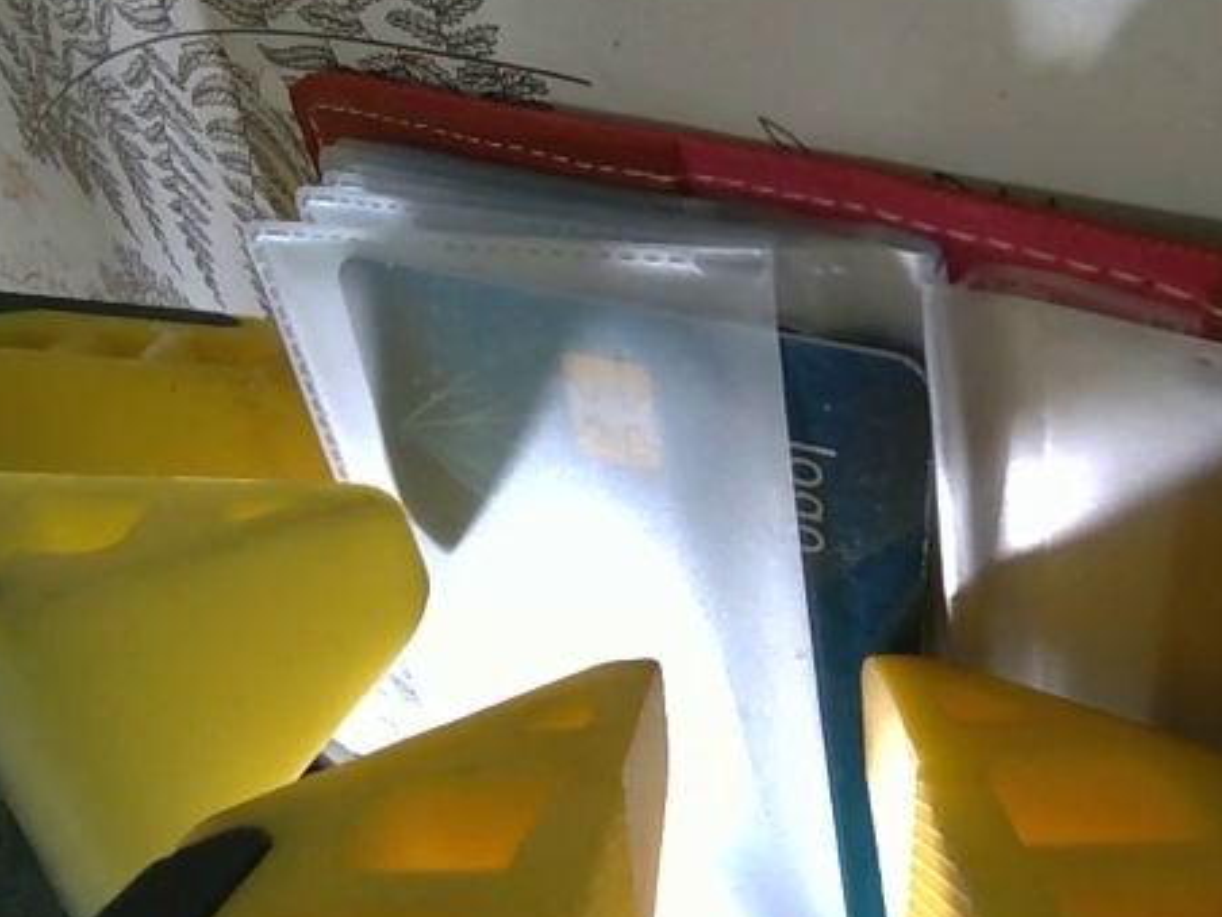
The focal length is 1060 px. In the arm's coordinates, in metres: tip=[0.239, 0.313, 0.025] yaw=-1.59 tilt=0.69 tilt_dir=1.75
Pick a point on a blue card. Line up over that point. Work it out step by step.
Blue card: at (855, 469)
Spot straight below the gripper: (806, 670)
Error right in the image ≈ 0.003 m
Error up in the image ≈ 0.025 m
Image right, in the arm's axes = (cos(yaw), sin(yaw)) = (cos(-1.59), sin(-1.59)) = (-0.019, -1.000)
Image up, in the arm's axes = (-sin(yaw), cos(yaw)) = (1.000, -0.019)
Move = error right × image right + error up × image up = 0.003 × (-0.019, -1.000) + 0.025 × (1.000, -0.019) = (0.025, -0.003) m
Target = tip + move = (0.239, 0.313) + (0.025, -0.003) = (0.264, 0.310) m
Length of the move = √(0.025² + (-0.003)²) = 0.025 m
Lined up to begin with (within 0.02 m)? 0.025 ≥ 0.02, so no
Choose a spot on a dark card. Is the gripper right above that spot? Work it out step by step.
Dark card: at (493, 390)
Spot straight below the gripper: (806, 670)
Error right in the image ≈ -0.034 m
Error up in the image ≈ 0.019 m
Image right, in the arm's axes = (cos(yaw), sin(yaw)) = (cos(-1.59), sin(-1.59)) = (-0.019, -1.000)
Image up, in the arm's axes = (-sin(yaw), cos(yaw)) = (1.000, -0.019)
Move = error right × image right + error up × image up = -0.034 × (-0.019, -1.000) + 0.019 × (1.000, -0.019) = (0.020, 0.034) m
Target = tip + move = (0.239, 0.313) + (0.020, 0.034) = (0.259, 0.347) m
Length of the move = √(0.020² + 0.034²) = 0.039 m
Lined up (within 0.02 m)? 0.039 ≥ 0.02, so no
